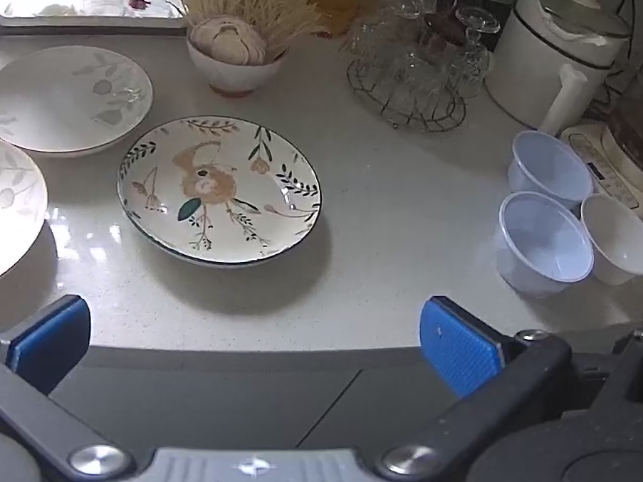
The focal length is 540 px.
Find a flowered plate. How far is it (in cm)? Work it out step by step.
Position in the image: (216, 189)
Edge pixels: (119, 191), (320, 191)
Apparent size = 320 - 119 = 201 px
True size ≈ 18.4 cm
Distance = focal length × true size / apparent size = 540 × 18.4 / 201 = 49.4 cm
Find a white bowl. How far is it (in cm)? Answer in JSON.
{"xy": [619, 236], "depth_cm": 54.6}
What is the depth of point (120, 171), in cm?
47.4
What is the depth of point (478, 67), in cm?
63.6
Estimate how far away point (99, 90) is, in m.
0.59
